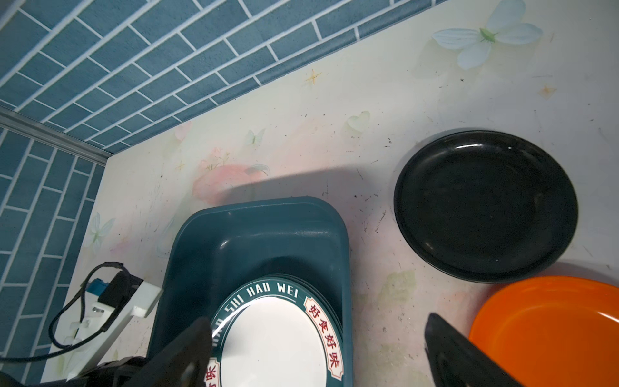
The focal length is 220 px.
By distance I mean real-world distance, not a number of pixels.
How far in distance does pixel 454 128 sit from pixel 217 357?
0.404 metres

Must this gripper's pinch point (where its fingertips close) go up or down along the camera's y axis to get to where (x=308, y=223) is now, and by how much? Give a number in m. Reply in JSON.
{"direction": "up", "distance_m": 0.024}

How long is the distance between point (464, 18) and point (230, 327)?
0.511 m

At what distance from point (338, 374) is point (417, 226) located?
0.546 feet

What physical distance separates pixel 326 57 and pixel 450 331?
0.430 metres

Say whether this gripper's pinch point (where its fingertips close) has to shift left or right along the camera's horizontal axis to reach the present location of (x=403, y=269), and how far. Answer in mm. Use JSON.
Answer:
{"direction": "right", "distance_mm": 100}

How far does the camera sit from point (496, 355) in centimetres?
19.2

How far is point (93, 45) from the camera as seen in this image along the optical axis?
1.275 ft

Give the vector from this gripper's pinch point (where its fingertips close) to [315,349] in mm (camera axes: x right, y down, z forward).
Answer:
(2, 103, 149)

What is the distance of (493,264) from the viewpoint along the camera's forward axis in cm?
20.8

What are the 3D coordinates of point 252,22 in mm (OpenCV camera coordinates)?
(-106, -286, 368)

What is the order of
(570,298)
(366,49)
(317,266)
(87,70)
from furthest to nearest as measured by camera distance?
(87,70), (366,49), (317,266), (570,298)

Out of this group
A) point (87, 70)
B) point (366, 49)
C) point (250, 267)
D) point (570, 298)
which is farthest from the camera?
point (87, 70)

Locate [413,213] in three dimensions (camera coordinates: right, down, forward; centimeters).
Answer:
(11.3, 1.2, 24.9)

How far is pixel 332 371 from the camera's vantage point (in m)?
0.225

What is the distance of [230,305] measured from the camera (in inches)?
11.13

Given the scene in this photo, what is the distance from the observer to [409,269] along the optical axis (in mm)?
243

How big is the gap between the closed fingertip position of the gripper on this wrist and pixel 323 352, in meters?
0.176

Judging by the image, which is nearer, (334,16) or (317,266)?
(317,266)

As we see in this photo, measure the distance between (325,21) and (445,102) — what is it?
24.4 centimetres

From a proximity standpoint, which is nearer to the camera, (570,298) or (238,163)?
(570,298)

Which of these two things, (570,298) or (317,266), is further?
(317,266)

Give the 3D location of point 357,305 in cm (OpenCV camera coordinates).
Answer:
(5.0, 11.2, 25.3)

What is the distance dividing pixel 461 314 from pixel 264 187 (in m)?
0.300

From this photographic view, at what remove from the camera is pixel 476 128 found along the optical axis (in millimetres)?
259

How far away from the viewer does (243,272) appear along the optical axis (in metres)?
0.324

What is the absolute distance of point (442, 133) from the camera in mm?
273
